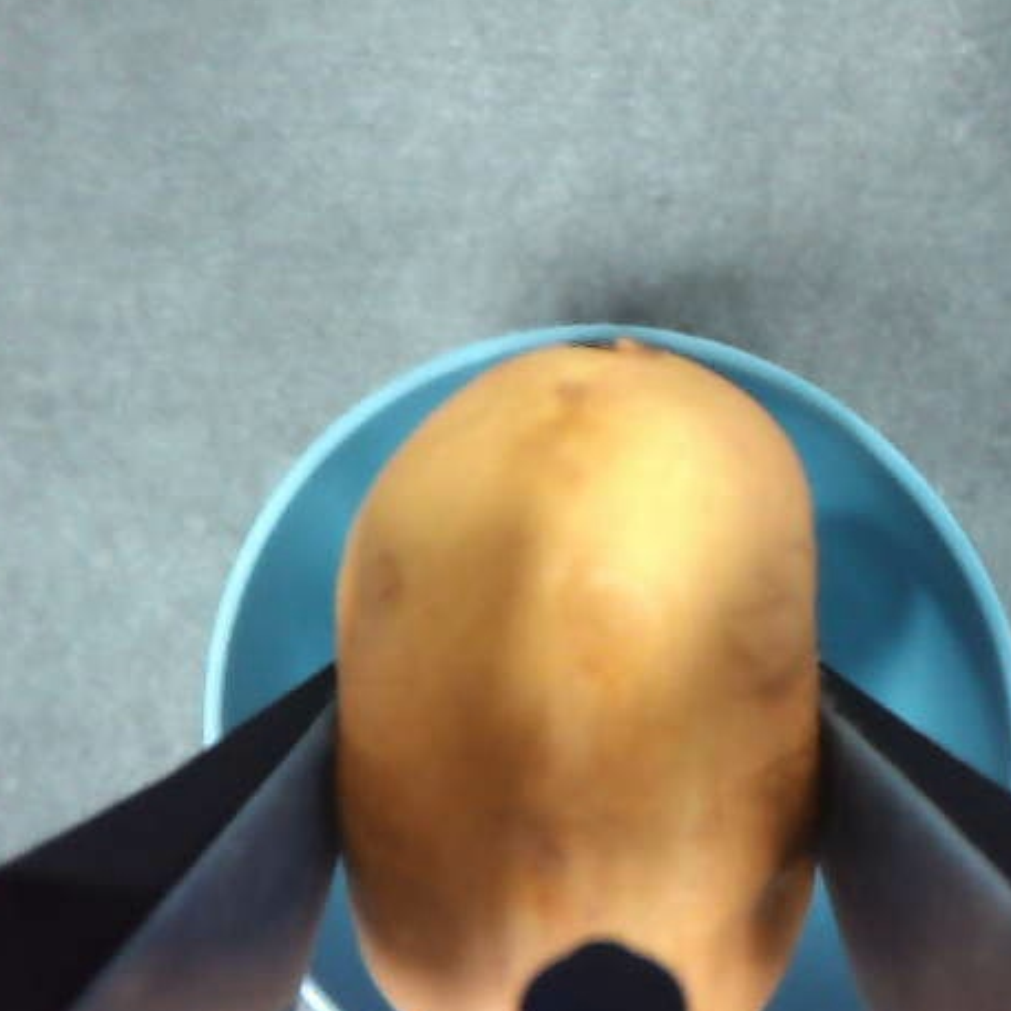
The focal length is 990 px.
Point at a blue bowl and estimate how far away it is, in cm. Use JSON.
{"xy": [914, 629], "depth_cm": 15.6}
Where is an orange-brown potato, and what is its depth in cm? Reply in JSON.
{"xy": [580, 644], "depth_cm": 9.0}
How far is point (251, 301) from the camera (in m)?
0.21
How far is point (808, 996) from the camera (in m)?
0.15
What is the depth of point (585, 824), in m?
0.09
